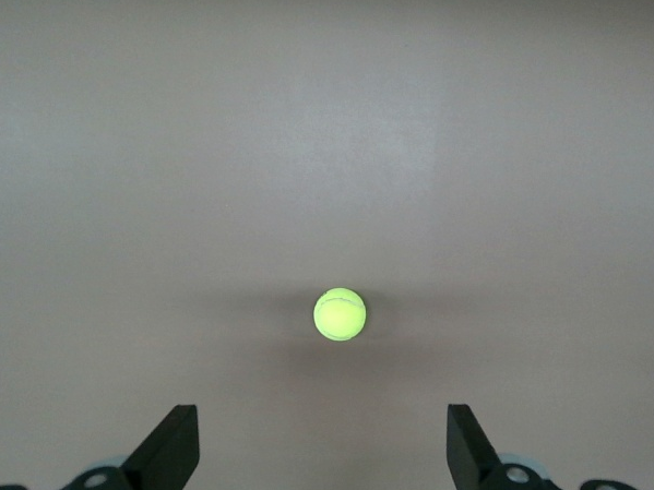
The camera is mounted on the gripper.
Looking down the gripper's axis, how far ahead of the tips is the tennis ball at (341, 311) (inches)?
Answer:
approximately 12.9 in
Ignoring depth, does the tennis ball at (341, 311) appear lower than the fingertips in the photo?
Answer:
no
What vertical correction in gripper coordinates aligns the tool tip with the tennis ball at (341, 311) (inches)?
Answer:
down by 1.3 in
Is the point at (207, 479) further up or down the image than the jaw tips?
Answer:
down
